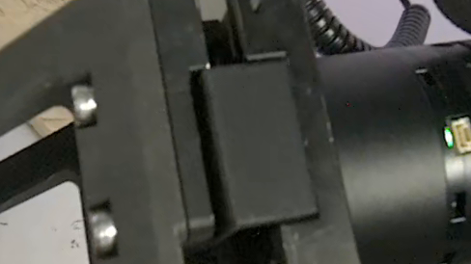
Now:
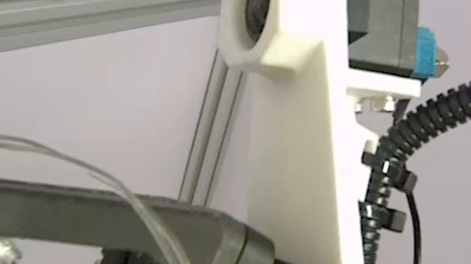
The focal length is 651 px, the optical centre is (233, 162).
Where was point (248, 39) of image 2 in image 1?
moved
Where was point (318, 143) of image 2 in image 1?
moved
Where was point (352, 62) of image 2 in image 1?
moved
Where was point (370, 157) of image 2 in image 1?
moved
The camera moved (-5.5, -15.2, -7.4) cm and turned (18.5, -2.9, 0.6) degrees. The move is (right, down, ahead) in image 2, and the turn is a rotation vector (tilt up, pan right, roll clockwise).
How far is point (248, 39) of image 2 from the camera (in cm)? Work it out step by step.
In image 1: it moved, so can't triangulate
Depth ≈ 17.6 cm
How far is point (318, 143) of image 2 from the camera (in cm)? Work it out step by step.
In image 1: it moved, so can't triangulate
Depth ≈ 16.2 cm
